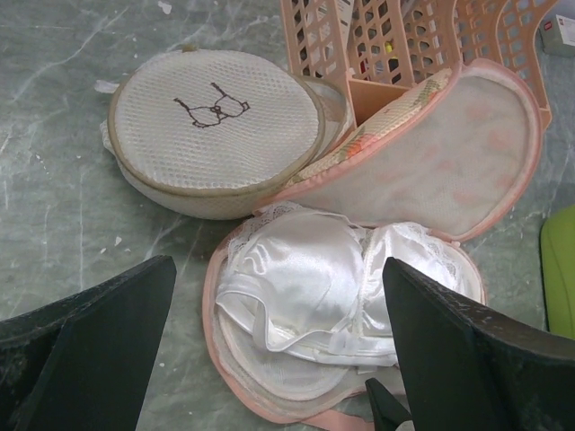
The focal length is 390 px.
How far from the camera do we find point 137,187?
0.283 meters

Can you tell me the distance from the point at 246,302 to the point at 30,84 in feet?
0.771

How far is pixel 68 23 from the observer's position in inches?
12.59

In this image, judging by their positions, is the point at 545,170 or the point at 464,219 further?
the point at 545,170

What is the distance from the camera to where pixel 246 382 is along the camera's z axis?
0.288m

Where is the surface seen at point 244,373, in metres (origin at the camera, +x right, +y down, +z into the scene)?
(-0.032, 0.121, 0.294)

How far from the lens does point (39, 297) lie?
0.895 feet

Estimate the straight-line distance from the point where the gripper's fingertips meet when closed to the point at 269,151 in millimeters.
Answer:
151

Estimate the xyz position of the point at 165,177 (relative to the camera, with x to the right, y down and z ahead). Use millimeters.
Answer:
(-80, -25, 256)

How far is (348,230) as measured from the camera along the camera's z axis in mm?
365

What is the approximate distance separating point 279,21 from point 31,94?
0.836 ft

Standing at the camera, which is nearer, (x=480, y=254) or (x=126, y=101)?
(x=126, y=101)

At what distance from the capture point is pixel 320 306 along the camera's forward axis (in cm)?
31.3

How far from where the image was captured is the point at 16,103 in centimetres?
29.0

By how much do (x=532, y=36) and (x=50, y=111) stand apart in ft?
1.835

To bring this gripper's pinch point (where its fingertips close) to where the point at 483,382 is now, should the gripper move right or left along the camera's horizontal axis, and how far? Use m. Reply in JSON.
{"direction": "right", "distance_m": 0.040}

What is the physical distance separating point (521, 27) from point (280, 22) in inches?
13.12

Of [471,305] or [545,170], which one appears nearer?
[471,305]

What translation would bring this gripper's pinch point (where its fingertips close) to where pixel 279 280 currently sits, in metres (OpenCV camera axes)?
(-0.002, 0.032, 0.150)

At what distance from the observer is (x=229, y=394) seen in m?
0.319

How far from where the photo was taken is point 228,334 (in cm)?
29.5

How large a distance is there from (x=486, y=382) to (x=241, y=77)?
1.006 feet

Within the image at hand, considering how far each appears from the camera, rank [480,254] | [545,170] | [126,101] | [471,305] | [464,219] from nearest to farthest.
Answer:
1. [471,305]
2. [126,101]
3. [464,219]
4. [480,254]
5. [545,170]

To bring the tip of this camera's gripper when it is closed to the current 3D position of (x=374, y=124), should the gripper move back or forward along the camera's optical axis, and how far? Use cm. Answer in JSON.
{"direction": "forward", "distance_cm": 10.0}

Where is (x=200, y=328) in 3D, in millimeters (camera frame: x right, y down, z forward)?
(-71, 93, 319)

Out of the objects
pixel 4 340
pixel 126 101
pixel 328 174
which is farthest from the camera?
pixel 126 101

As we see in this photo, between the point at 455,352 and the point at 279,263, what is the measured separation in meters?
0.225
